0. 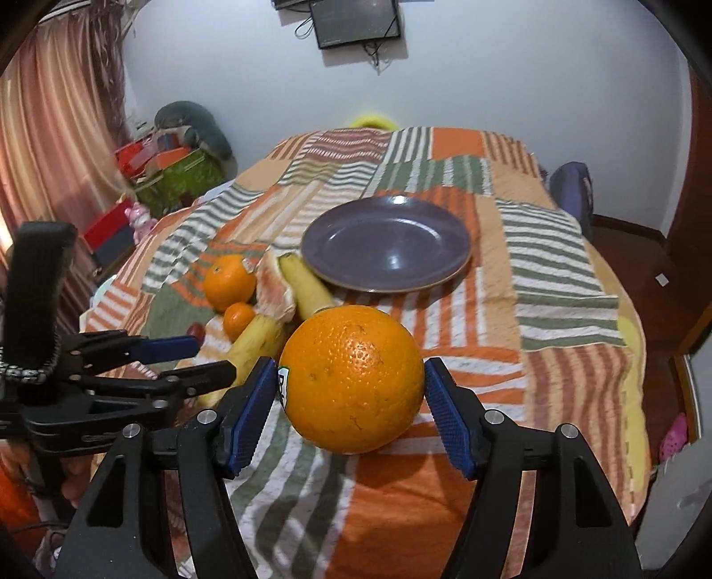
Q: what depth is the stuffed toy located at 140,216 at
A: Around 79.0 centimetres.
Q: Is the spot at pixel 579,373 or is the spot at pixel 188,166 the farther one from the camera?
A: The spot at pixel 188,166.
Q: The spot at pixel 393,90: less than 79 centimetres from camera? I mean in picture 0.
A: No.
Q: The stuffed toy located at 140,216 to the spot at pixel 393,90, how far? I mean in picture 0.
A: Around 123.3 centimetres.
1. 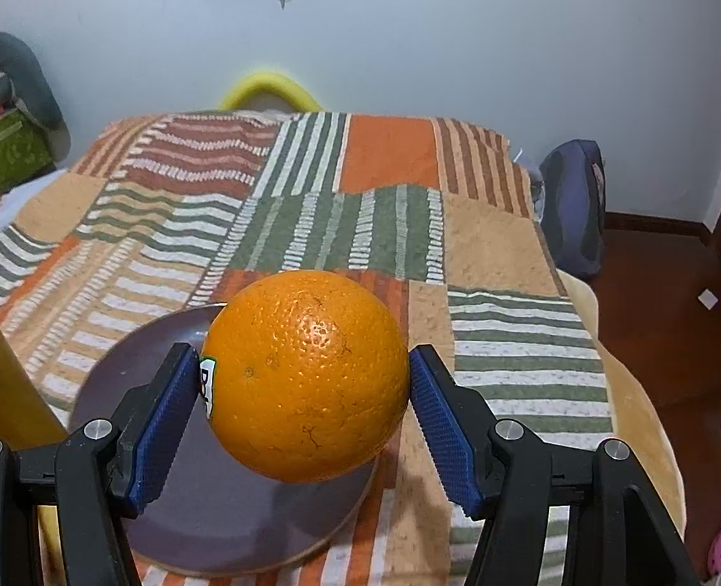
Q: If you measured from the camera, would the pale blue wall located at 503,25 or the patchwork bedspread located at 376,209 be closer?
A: The patchwork bedspread.
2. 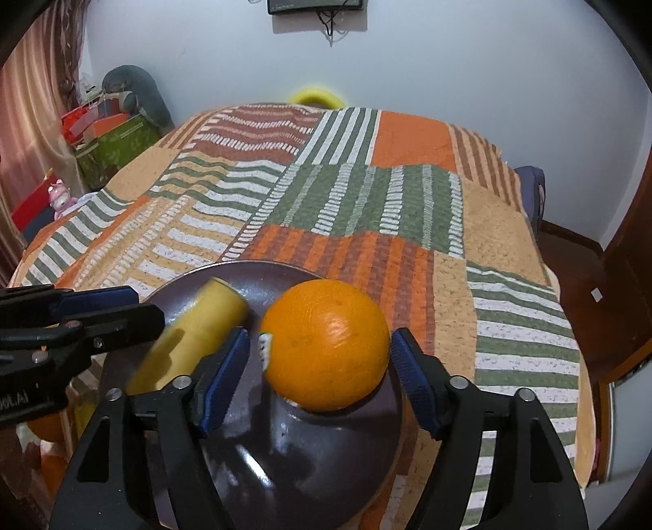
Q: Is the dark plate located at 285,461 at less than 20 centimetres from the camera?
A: Yes.
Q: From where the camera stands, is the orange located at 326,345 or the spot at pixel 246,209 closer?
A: The orange located at 326,345.
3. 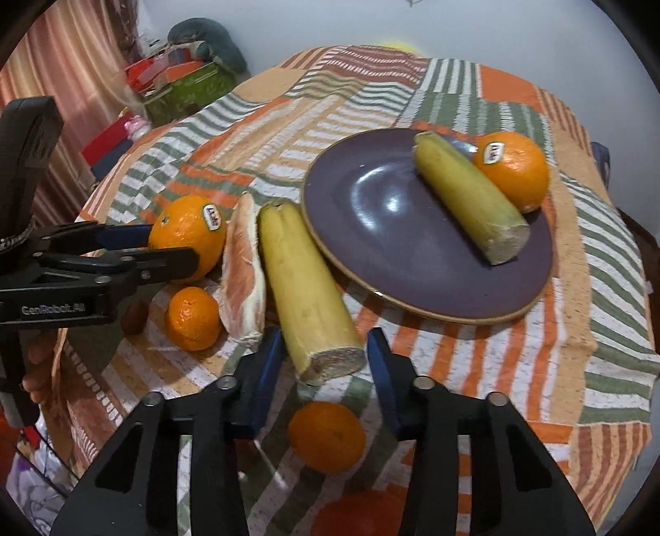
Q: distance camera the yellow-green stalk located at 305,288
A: Around 11.5 centimetres.
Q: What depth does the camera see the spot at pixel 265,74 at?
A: Around 36.1 centimetres.
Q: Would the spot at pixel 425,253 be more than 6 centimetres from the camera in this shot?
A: Yes.
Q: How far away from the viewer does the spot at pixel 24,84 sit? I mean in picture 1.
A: Around 90.1 centimetres.
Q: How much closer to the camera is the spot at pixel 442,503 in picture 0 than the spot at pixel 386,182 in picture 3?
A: 5.5 centimetres.
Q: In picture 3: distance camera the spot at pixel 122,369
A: Around 12.4 centimetres.
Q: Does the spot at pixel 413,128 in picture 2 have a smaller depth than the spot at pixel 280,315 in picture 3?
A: No.
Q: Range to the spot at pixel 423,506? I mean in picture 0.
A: Around 12.8 centimetres.
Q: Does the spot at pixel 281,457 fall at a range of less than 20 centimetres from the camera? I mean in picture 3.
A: Yes.
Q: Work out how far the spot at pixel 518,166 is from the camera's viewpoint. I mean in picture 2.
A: Around 89.5 centimetres.
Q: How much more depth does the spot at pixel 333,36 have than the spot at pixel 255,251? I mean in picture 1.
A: Around 65.7 centimetres.
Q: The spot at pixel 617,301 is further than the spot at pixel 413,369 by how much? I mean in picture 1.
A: Around 104.0 centimetres.
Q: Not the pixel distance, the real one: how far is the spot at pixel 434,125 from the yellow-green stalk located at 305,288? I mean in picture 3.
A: Around 26.4 centimetres.
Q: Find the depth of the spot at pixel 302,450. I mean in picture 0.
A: Around 16.6 centimetres.
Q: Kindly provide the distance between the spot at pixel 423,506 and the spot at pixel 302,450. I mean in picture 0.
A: Around 8.9 centimetres.
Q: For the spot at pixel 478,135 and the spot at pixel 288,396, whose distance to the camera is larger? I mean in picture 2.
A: The spot at pixel 478,135.
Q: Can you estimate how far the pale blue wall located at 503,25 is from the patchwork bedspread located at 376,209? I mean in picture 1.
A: Around 104.5 centimetres.
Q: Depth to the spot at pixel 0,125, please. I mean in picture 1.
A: Around 88.8 centimetres.
